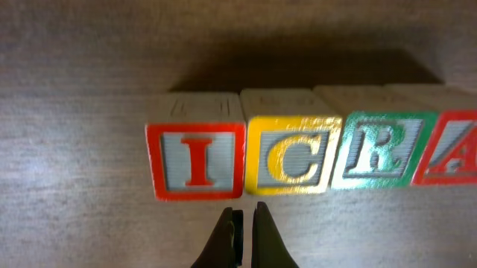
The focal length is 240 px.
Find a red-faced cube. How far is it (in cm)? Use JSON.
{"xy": [196, 135], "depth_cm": 7.3}
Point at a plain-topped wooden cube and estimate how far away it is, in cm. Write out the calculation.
Pixel: (294, 122)
Opposite edges: (247, 142), (337, 140)
Span in pixels = sqrt((337 - 247)**2 + (142 - 140)**2) = 90 px
True span ~ 2.9 cm
Distance = focal length * true span / span in pixels = 240 * 2.9 / 90 = 7.7 cm
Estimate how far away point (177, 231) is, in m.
0.132
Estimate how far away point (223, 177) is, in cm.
8.1
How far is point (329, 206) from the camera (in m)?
0.133
